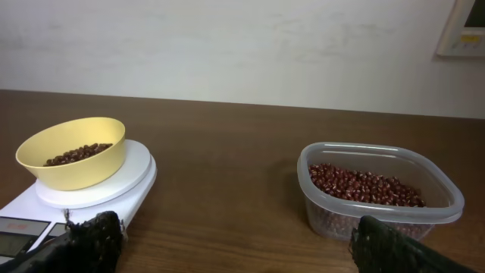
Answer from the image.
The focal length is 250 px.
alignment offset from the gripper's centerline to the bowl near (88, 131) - left by 22.6 cm, down by 7.2 cm
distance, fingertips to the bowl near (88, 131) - 34.9 cm
